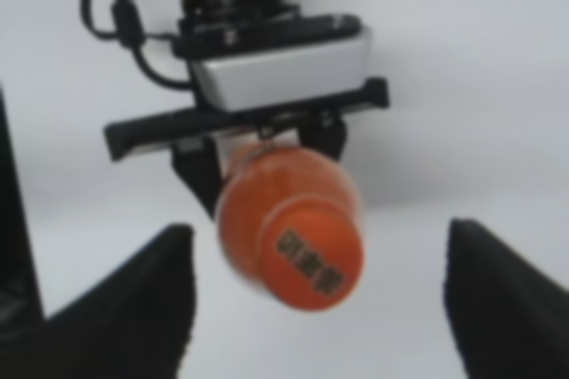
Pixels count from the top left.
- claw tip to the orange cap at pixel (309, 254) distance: 1 inch
